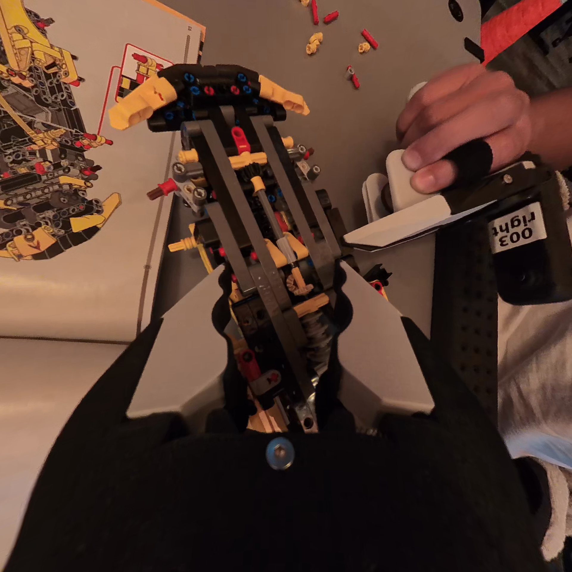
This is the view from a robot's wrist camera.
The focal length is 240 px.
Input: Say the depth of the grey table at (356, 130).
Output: I'd say 26.0 cm.
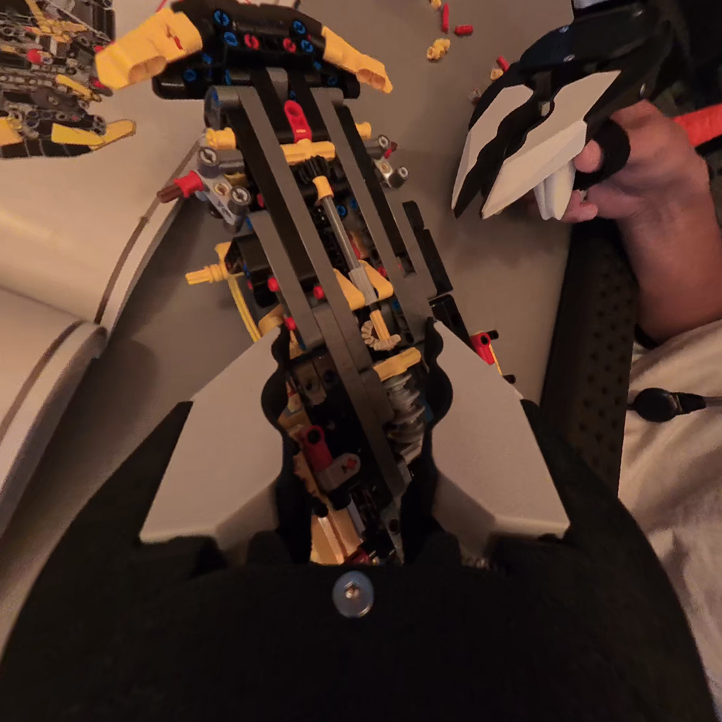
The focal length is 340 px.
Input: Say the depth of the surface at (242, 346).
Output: I'd say 17.7 cm.
